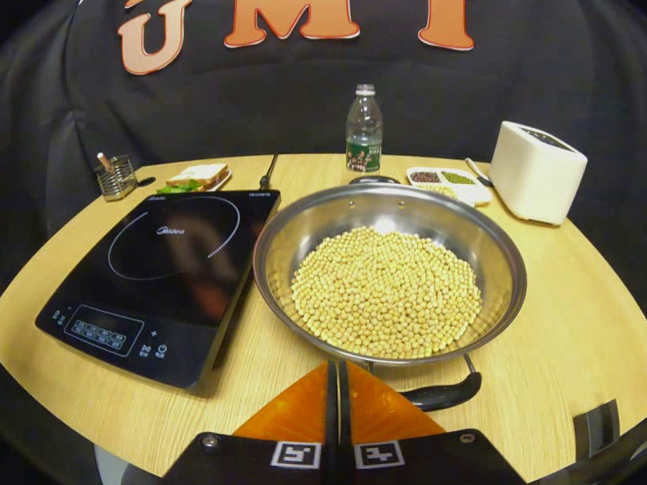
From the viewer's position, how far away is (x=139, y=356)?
6.46 inches

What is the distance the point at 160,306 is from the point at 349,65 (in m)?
0.684

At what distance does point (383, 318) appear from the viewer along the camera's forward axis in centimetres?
23.5

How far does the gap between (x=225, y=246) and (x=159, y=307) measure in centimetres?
10.1

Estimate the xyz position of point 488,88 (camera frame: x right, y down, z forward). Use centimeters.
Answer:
(43.5, -47.0, 54.7)

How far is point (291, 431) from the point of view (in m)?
0.079

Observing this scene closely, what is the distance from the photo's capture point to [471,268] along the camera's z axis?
26.9cm

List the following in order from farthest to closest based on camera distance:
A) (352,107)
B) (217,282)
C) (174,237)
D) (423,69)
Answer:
(423,69) → (352,107) → (174,237) → (217,282)

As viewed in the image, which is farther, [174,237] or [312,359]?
[174,237]

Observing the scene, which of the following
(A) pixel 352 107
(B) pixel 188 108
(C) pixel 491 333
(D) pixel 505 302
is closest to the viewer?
(C) pixel 491 333

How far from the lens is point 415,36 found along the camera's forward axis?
489mm

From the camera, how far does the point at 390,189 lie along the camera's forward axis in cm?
32.1

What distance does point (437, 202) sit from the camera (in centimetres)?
30.5

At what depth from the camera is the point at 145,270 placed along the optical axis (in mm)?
248

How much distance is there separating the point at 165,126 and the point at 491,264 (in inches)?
34.62

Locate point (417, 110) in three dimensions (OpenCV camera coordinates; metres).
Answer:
(0.239, -0.387, 0.623)

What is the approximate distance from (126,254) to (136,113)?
0.695 metres

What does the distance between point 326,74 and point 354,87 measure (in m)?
0.080

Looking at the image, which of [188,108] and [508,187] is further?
[188,108]

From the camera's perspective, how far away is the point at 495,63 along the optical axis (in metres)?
0.495

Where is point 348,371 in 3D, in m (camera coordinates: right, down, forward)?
(0.012, 0.074, 0.129)

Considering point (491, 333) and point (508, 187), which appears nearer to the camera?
point (491, 333)

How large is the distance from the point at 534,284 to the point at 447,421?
0.722 feet
